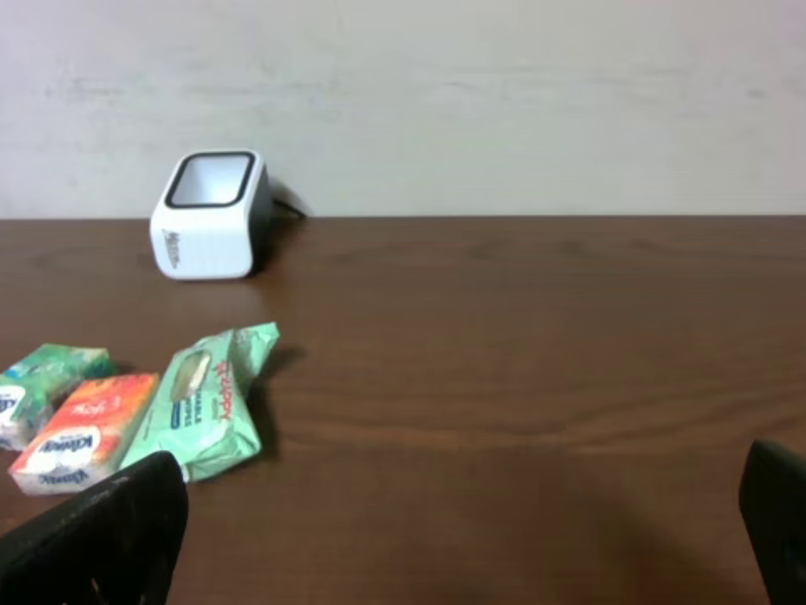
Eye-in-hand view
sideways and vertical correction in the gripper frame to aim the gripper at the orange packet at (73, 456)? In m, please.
0.200 m left, 0.120 m down
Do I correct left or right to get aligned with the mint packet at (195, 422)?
left
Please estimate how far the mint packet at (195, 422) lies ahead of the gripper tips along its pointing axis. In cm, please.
16.6 cm
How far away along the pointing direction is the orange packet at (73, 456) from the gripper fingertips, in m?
0.149 m
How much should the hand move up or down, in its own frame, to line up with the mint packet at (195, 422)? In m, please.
0.111 m down
